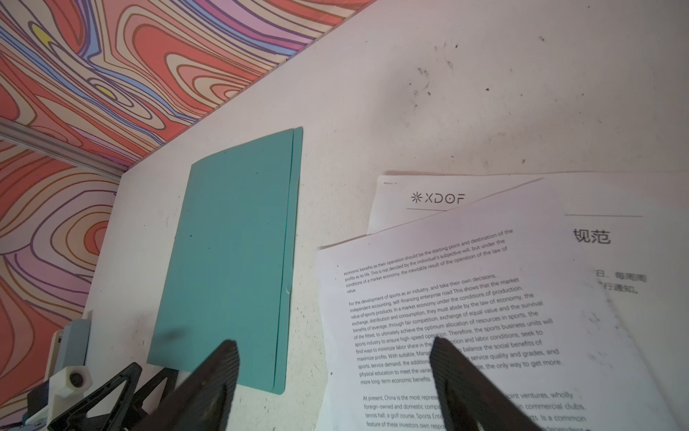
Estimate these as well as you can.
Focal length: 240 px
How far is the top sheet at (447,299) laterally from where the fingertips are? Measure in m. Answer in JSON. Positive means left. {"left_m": -0.097}
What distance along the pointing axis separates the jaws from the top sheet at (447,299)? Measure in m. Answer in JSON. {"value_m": 0.084}
